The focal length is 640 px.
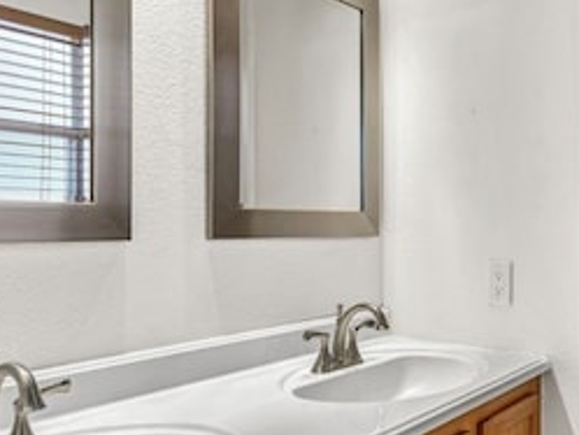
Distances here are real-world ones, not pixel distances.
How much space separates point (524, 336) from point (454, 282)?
0.85 feet

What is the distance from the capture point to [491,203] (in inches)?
65.6

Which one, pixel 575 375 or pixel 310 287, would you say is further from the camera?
pixel 310 287

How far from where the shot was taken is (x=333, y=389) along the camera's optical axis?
1497 millimetres

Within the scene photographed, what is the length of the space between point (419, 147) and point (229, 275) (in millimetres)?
668

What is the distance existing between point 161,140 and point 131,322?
385mm

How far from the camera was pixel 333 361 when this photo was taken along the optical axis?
1.56 metres

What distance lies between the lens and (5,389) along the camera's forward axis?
1.22 metres

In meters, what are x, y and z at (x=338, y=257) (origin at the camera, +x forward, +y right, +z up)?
(1.84, 0.15, -0.11)

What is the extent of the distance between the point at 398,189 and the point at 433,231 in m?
0.18

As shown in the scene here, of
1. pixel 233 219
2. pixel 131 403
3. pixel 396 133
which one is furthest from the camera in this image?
pixel 396 133

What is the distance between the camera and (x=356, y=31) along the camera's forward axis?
6.26 feet

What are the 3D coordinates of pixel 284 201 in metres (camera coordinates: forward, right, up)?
(1.72, 0.01, 0.04)

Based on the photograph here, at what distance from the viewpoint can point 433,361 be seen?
1628 mm

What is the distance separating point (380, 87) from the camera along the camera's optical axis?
1.95 meters

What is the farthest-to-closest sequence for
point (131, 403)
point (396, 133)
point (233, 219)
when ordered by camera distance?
1. point (396, 133)
2. point (233, 219)
3. point (131, 403)

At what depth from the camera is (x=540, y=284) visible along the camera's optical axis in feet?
5.09

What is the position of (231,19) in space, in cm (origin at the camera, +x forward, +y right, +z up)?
(160, -12, 46)

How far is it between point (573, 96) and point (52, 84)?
3.72 feet

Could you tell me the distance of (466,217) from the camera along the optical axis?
173cm

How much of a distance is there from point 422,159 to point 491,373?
0.71 metres

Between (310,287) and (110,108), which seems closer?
(110,108)

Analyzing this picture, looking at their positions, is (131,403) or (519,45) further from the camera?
(519,45)
